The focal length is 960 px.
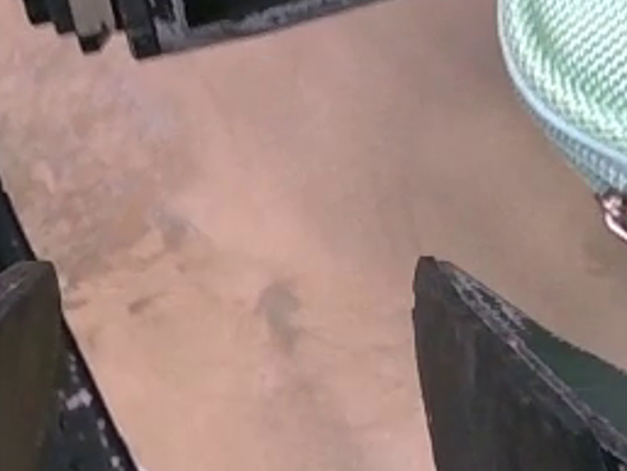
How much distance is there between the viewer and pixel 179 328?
30.6 centimetres

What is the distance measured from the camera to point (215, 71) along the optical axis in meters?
0.331

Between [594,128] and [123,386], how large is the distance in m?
0.210

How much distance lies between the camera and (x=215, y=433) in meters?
0.285

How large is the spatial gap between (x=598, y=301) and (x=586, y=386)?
13.8 cm

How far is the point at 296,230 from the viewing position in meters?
0.289

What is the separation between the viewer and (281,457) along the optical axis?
26.9cm

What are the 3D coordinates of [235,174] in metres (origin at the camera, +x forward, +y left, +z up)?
(0.311, 0.026, 0.020)

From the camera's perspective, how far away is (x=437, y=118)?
0.270m

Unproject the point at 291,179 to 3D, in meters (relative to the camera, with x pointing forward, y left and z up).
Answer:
(0.296, 0.007, 0.018)

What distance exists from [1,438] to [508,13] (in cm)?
10.1

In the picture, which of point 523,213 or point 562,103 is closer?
point 562,103

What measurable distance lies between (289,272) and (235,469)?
0.058m

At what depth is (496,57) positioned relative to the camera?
264 millimetres

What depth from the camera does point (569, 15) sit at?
151 mm

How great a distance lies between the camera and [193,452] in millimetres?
288

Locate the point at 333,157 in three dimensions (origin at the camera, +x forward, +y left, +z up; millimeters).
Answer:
(288, -5, 24)

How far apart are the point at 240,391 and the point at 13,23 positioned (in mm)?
231
